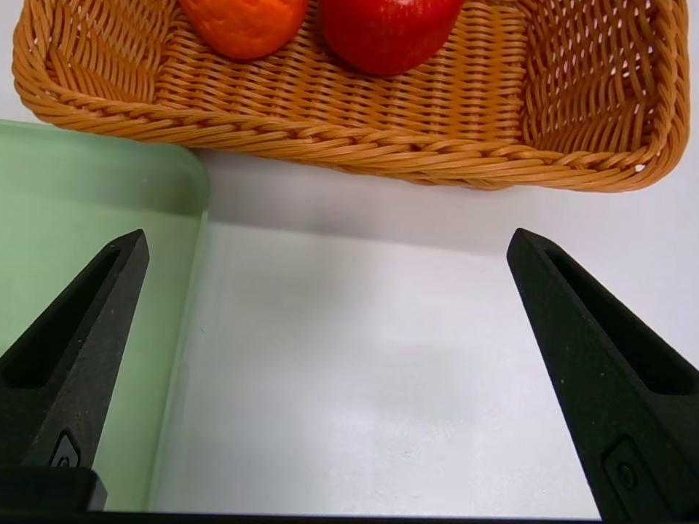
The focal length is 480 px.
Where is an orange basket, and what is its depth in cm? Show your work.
Position in the image: (325, 137)
Endpoints: (20, 96), (689, 96)
Size in the image = 689 - 20 = 669 px
True size ≈ 28.5 cm
Distance from the camera = focal length * true size / size in the image = 480 * 28.5 / 669 = 20.4 cm
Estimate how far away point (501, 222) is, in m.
0.290
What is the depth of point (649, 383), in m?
0.085
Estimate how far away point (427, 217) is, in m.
0.289
